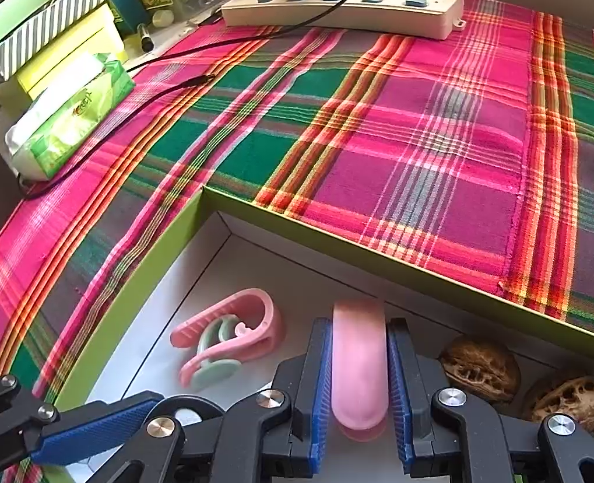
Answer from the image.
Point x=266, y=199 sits 181 mm from the camera.
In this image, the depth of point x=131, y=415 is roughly 100 mm.
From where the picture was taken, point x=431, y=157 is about 173 mm away.
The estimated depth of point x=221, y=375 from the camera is 131 mm.
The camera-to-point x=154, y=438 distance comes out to 67 mm.
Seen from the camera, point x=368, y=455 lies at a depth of 107 mm.
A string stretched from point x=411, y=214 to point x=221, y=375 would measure 107 mm.
